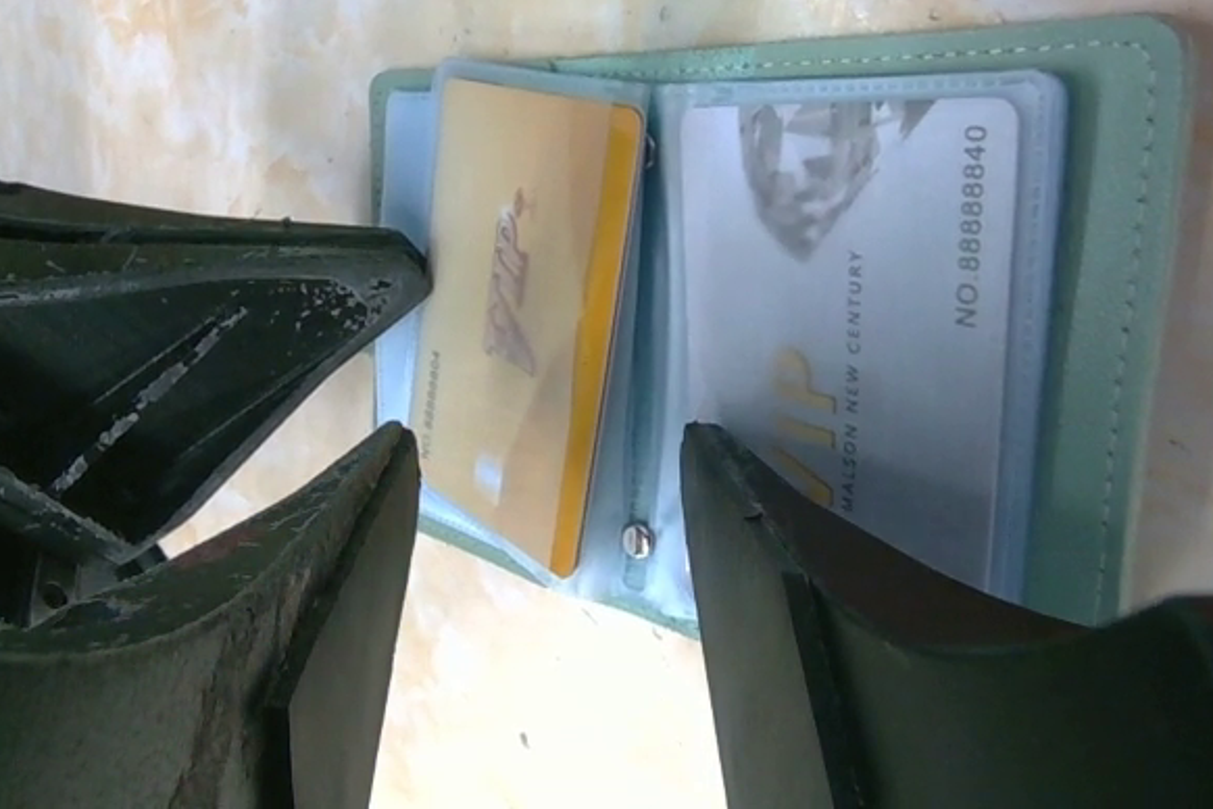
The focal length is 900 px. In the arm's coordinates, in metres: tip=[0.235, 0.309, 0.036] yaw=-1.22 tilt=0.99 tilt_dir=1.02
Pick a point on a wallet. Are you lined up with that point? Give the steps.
Wallet: pixel (1114, 57)
Going straight down, the gripper lands at: (610, 422)
Offset right in the picture ≈ 0.074 m
Offset up in the picture ≈ 0.057 m
Picture right, in the arm's axes = (cos(yaw), sin(yaw)) = (cos(-1.22), sin(-1.22)) = (0.344, -0.939)
Picture up, in the arm's axes = (-sin(yaw), cos(yaw)) = (0.939, 0.344)
Move = offset right × picture right + offset up × picture up = 0.074 × (0.344, -0.939) + 0.057 × (0.939, 0.344) = (0.079, -0.050) m
New position = tip + move = (0.235, 0.309) + (0.079, -0.050) = (0.314, 0.259) m
Length of the move = √(0.079² + (-0.050)²) = 0.093 m
Lined up (within 0.02 m)? 0.093 ≥ 0.02, so no
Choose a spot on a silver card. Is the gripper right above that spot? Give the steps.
Silver card: pixel (868, 184)
Going straight down, the gripper lands at: (610, 422)
Offset right in the picture ≈ 0.045 m
Offset up in the picture ≈ 0.042 m
Picture right, in the arm's axes = (cos(yaw), sin(yaw)) = (cos(-1.22), sin(-1.22)) = (0.344, -0.939)
Picture up, in the arm's axes = (-sin(yaw), cos(yaw)) = (0.939, 0.344)
Move = offset right × picture right + offset up × picture up = 0.045 × (0.344, -0.939) + 0.042 × (0.939, 0.344) = (0.055, -0.028) m
New position = tip + move = (0.235, 0.309) + (0.055, -0.028) = (0.290, 0.281) m
Length of the move = √(0.055² + (-0.028)²) = 0.062 m
Lined up (within 0.02 m)? 0.062 ≥ 0.02, so no
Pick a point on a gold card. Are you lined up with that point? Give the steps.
Gold card: pixel (536, 151)
Going straight down, the gripper lands at: (610, 422)
Offset right in the picture ≈ -0.018 m
Offset up in the picture ≈ 0.048 m
Picture right, in the arm's axes = (cos(yaw), sin(yaw)) = (cos(-1.22), sin(-1.22)) = (0.344, -0.939)
Picture up, in the arm's axes = (-sin(yaw), cos(yaw)) = (0.939, 0.344)
Move = offset right × picture right + offset up × picture up = -0.018 × (0.344, -0.939) + 0.048 × (0.939, 0.344) = (0.039, 0.033) m
New position = tip + move = (0.235, 0.309) + (0.039, 0.033) = (0.274, 0.342) m
Length of the move = √(0.039² + 0.033²) = 0.051 m
Lined up (within 0.02 m)? 0.051 ≥ 0.02, so no
